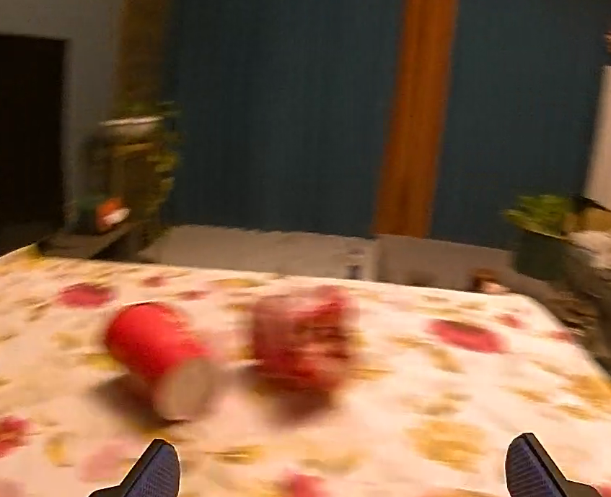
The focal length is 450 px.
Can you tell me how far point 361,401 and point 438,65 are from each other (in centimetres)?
302.8

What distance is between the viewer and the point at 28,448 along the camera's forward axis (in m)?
0.230

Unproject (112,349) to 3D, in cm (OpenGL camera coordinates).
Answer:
(-13.9, -6.6, -28.6)

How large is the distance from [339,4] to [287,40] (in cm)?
44.6

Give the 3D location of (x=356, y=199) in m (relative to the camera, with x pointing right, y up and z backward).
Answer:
(0.362, 0.354, -3.147)

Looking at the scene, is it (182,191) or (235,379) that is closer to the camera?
(235,379)

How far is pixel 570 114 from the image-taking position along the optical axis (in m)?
2.778

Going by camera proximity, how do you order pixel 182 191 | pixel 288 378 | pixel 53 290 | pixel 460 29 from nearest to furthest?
pixel 288 378 < pixel 53 290 < pixel 460 29 < pixel 182 191

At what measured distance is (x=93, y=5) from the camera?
185.1 cm

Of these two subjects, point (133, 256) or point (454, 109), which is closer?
point (133, 256)

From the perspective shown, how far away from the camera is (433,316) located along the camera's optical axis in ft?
1.502

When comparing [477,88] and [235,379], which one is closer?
[235,379]

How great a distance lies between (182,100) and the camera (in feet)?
9.973

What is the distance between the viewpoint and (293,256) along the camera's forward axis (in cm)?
277.3

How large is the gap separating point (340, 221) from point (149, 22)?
2015 millimetres

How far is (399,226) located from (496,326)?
9.090ft

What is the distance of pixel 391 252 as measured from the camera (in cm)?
171.4

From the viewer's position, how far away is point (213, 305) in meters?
0.449

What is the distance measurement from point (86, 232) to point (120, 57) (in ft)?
3.983

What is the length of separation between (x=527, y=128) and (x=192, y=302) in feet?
10.218

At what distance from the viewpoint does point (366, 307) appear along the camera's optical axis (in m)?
0.467

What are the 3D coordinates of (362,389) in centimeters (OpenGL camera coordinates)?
(4.4, -10.8, -32.5)

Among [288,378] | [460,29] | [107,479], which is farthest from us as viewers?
[460,29]
